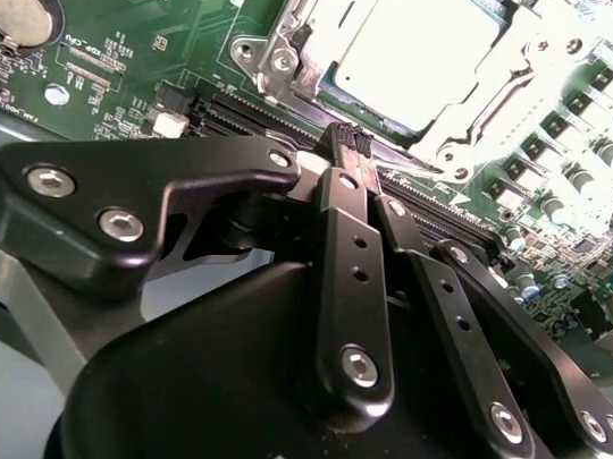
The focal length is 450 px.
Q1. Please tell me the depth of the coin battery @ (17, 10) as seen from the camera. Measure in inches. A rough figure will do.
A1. 5

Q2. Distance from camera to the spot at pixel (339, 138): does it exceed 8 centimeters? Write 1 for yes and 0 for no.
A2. 1

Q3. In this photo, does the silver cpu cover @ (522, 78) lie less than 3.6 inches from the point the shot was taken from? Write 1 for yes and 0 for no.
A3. 0

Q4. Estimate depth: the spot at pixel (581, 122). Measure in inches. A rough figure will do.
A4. 6

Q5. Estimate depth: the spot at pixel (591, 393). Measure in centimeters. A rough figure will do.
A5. 10

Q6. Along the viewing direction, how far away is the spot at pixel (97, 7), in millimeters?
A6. 144

